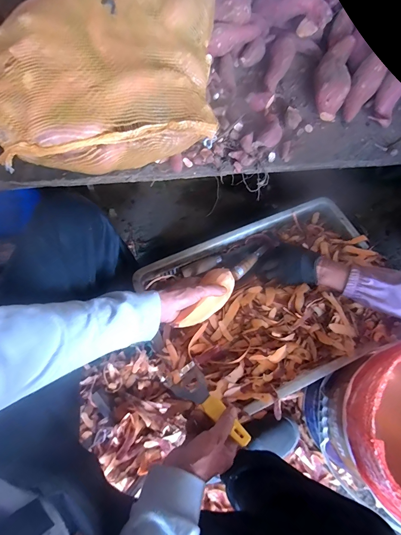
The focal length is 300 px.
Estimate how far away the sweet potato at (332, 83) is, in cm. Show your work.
Endpoints: (338, 40), (330, 121)
Actual size ≈ 20.5 cm
Apparent size = √((338 − 330)² + (121 − 40)²) = 81 px
Distance from the camera = focal length × actual size / apparent size = 300 × 20.5 / 81 = 75.9 cm
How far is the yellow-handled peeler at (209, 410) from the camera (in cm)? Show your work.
Endpoints: (183, 367), (243, 447)
Actual size ≈ 15.8 cm
Apparent size = √((243 − 183)² + (447 − 367)²) = 100 px
Distance from the camera = focal length × actual size / apparent size = 300 × 15.8 / 100 = 47.4 cm
